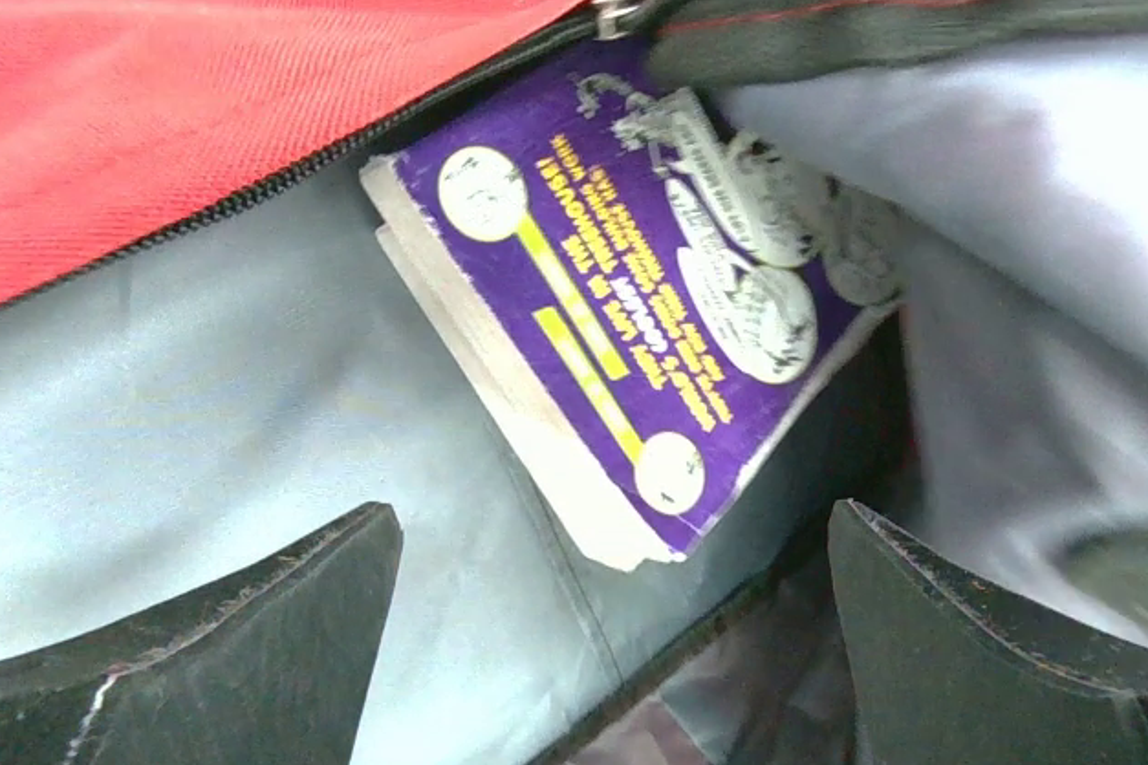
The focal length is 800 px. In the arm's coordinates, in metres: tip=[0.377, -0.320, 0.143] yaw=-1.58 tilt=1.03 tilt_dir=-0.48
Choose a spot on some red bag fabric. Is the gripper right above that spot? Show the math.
Red bag fabric: at (10, 149)
Going straight down, the gripper lands at: (386, 479)
Offset right in the image ≈ -0.091 m
Offset up in the image ≈ 0.075 m
Image right, in the arm's axes = (cos(yaw), sin(yaw)) = (cos(-1.58), sin(-1.58)) = (-0.009, -1.000)
Image up, in the arm's axes = (-sin(yaw), cos(yaw)) = (1.000, -0.009)
Move = offset right · image right + offset up · image up = -0.091 · (-0.009, -1.000) + 0.075 · (1.000, -0.009) = (0.076, 0.090) m
Goal = tip + move = (0.377, -0.320) + (0.076, 0.090) = (0.453, -0.230) m
Length of the move = √(0.076² + 0.090²) = 0.118 m
Lined up (within 0.02 m)? 0.118 ≥ 0.02, so no
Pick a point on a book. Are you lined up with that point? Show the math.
Book: at (650, 273)
Going straight down, the gripper lands at: (386, 479)
Offset right in the image ≈ 0.049 m
Offset up in the image ≈ 0.059 m
Image right, in the arm's axes = (cos(yaw), sin(yaw)) = (cos(-1.58), sin(-1.58)) = (-0.009, -1.000)
Image up, in the arm's axes = (-sin(yaw), cos(yaw)) = (1.000, -0.009)
Move = offset right · image right + offset up · image up = 0.049 · (-0.009, -1.000) + 0.059 · (1.000, -0.009) = (0.059, -0.050) m
Goal = tip + move = (0.377, -0.320) + (0.059, -0.050) = (0.436, -0.370) m
Length of the move = √(0.059² + (-0.050)²) = 0.077 m
Lined up (within 0.02 m)? 0.077 ≥ 0.02, so no
